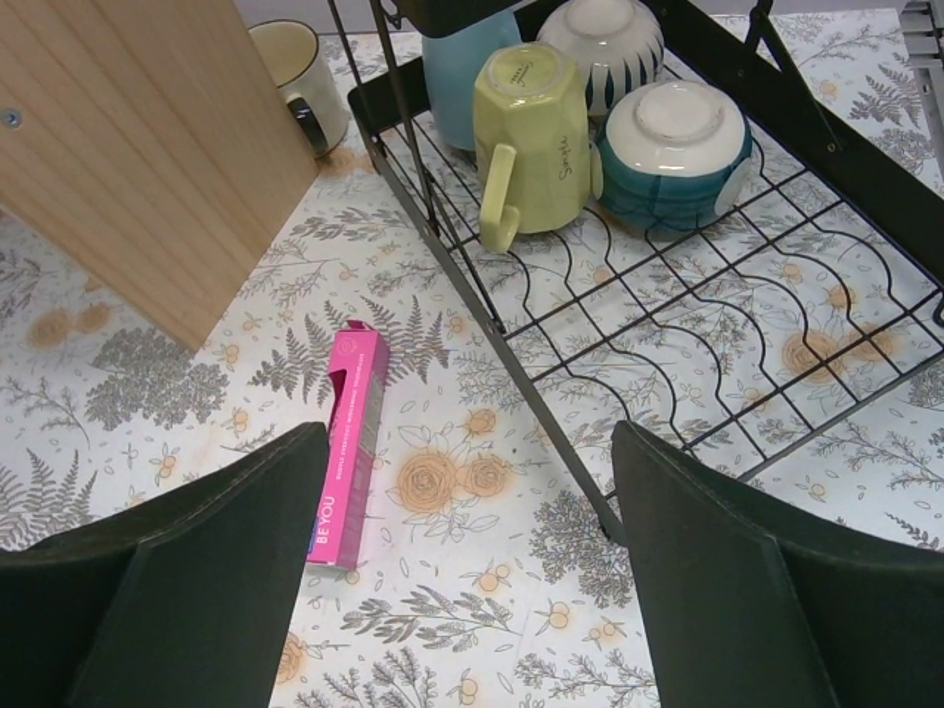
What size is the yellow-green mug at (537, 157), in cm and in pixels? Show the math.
Real size ≈ 12.3 cm
Opposite edges: (531, 43), (542, 230)
Apparent size = sqrt((542 - 531)^2 + (230 - 43)^2) = 187 px
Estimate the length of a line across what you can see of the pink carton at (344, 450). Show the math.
Real size ≈ 16.1 cm
Opposite edges: (326, 564), (365, 325)
Apparent size = sqrt((365 - 326)^2 + (564 - 325)^2) = 242 px
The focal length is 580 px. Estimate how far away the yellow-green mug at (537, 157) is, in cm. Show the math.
Depth = focal length * real size / apparent size = 580 * 12.3 / 187 = 38.1 cm
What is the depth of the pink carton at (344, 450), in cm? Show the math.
Depth = focal length * real size / apparent size = 580 * 16.1 / 242 = 38.6 cm
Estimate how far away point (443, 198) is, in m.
0.492
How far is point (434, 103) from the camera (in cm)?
46.3
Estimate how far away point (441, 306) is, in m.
0.453
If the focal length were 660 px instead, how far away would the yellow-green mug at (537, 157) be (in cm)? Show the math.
Depth = focal length * real size / apparent size = 660 * 12.3 / 187 = 43.4 cm
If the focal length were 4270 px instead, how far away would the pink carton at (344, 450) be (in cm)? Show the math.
Depth = focal length * real size / apparent size = 4270 * 16.1 / 242 = 284.1 cm
